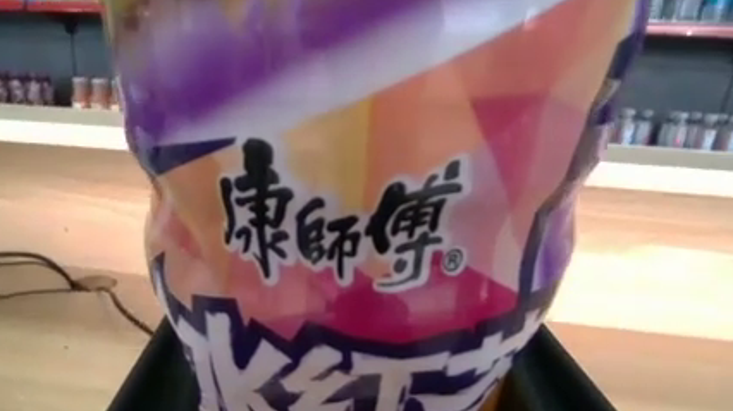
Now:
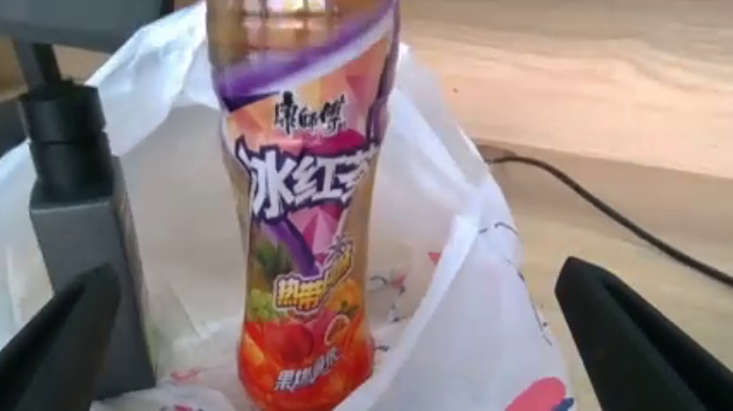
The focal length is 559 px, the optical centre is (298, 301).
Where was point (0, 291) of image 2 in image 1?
out of view
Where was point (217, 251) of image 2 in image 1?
out of view
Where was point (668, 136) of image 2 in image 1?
hidden
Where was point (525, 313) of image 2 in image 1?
out of view
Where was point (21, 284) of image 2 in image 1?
out of view
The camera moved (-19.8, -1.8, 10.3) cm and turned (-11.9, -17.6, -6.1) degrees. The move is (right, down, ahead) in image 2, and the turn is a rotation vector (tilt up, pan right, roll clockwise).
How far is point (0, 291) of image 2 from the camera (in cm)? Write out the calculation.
In image 1: out of view, so can't triangulate
Depth: about 26.2 cm
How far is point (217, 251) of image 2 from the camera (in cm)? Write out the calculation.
In image 1: out of view, so can't triangulate
Depth: about 33.0 cm
